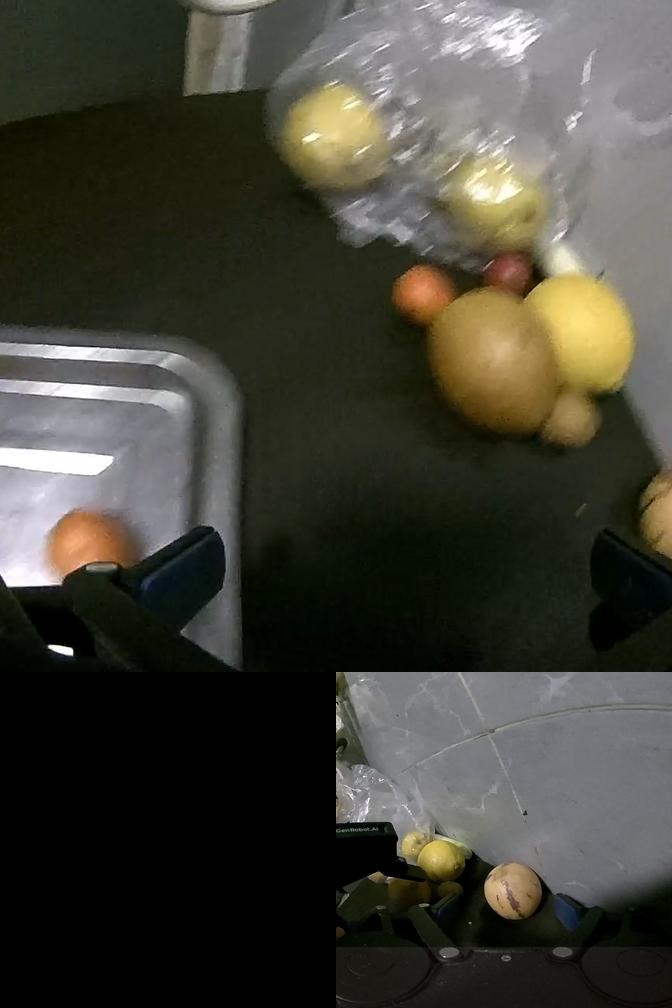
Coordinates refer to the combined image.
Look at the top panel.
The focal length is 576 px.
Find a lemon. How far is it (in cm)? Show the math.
Pixel: (581, 329)
Edges: (560, 274), (617, 388)
Apparent size = √((617 − 560)² + (388 − 274)²) = 127 px
True size ≈ 6.2 cm
Depth = focal length × true size / apparent size = 576 × 6.2 / 127 = 28.1 cm
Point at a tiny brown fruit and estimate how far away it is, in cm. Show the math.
Pixel: (571, 420)
Edges: (561, 446), (587, 395)
Apparent size = √((587 − 561)² + (446 − 395)²) = 57 px
True size ≈ 2.7 cm
Depth = focal length × true size / apparent size = 576 × 2.7 / 57 = 27.3 cm
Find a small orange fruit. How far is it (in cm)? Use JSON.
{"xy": [422, 291], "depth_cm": 26.9}
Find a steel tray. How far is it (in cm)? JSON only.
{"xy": [218, 399], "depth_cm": 22.1}
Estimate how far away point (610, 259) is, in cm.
30.1
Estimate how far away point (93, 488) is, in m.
0.203
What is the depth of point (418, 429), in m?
0.261
